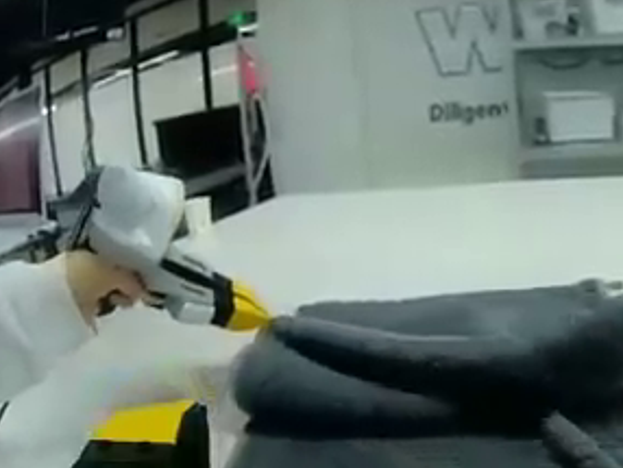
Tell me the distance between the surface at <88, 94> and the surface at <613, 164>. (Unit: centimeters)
~533.0 cm
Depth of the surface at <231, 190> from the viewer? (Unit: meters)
Its depth is about 3.168 m.
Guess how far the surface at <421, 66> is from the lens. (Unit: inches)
It's about 106.9 in away.
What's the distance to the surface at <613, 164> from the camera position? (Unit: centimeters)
The depth is 213.7 cm.
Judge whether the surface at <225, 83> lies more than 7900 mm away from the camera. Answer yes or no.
no
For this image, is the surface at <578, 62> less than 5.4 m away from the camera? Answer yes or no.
yes
